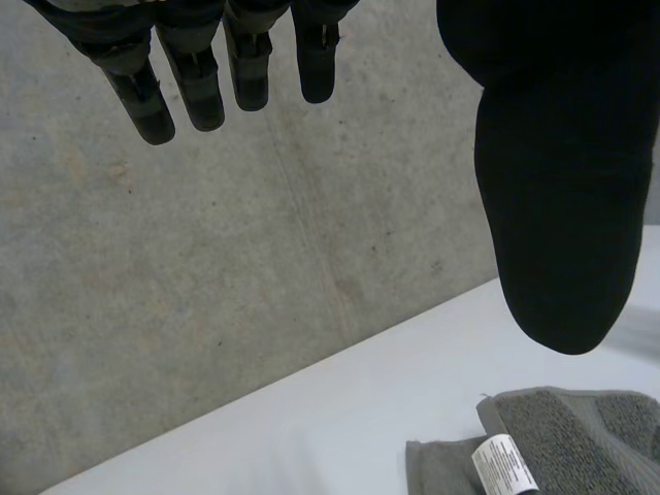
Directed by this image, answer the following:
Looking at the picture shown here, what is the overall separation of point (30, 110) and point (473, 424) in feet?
2.308

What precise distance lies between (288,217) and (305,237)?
4.6 centimetres

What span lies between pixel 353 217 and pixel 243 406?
0.365 meters

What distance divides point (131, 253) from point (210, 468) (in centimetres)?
32.8

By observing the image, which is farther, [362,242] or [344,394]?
[362,242]

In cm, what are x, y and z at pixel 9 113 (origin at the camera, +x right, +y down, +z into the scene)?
(-44.0, -18.8, 55.0)

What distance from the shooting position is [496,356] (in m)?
0.558

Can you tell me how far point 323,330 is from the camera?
2.348ft

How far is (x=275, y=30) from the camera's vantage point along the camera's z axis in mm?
651

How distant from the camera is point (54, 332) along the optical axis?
1.930 feet

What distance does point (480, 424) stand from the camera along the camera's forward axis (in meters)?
0.445

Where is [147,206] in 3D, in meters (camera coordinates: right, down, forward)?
(-0.278, -0.067, 0.613)

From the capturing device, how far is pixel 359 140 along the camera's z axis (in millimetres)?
709

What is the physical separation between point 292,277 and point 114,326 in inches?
11.14

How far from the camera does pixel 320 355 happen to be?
71.6 centimetres

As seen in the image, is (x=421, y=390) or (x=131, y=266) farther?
(x=131, y=266)

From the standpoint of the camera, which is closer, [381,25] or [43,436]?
[43,436]

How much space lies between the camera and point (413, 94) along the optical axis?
2.407 feet

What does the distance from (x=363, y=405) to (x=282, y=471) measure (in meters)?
0.135

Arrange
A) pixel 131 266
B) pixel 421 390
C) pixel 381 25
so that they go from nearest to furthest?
pixel 421 390 → pixel 131 266 → pixel 381 25

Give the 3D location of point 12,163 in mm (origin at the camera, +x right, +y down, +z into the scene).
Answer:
(-441, -121, 556)

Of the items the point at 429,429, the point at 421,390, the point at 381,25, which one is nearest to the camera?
the point at 429,429

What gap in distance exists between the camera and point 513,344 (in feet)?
1.866
